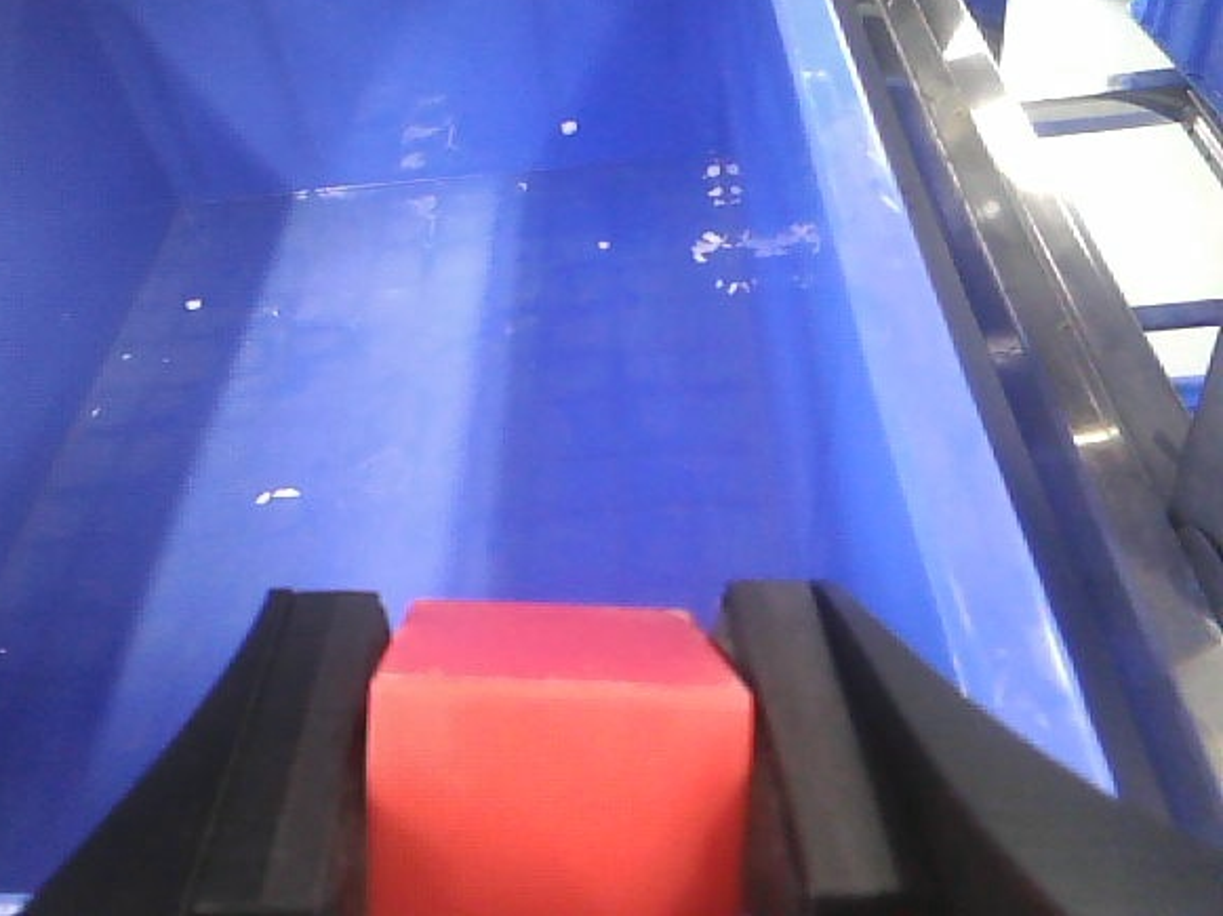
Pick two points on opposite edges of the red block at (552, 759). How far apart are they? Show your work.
Actual span ~ 3.1 cm
Edge pixels: (369, 759), (750, 759)
Span in pixels = 750 - 369 = 381 px
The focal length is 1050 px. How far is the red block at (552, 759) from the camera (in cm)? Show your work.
Depth = focal length * actual span / span in pixels = 1050 * 3.1 / 381 = 8.5 cm
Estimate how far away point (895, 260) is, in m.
0.235
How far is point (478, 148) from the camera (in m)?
0.579
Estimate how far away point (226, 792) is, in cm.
7.8
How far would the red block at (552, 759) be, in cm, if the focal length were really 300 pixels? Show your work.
Depth = focal length * actual span / span in pixels = 300 * 3.1 / 381 = 2.4 cm
